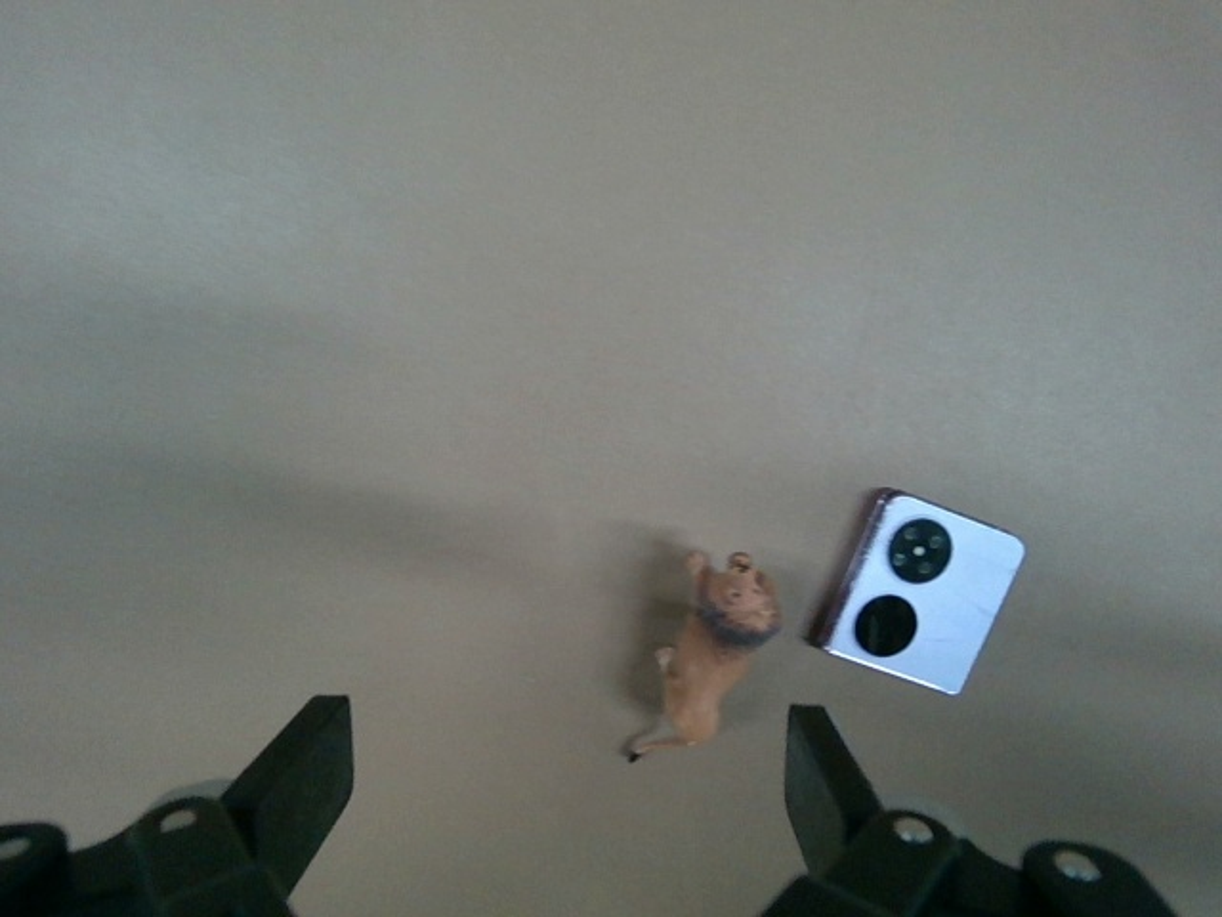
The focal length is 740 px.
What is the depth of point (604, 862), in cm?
38.3
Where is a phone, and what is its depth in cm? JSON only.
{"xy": [923, 589], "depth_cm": 35.2}
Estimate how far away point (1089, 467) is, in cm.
36.2
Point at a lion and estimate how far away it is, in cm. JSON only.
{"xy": [716, 652], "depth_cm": 30.5}
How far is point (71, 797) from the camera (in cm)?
36.4
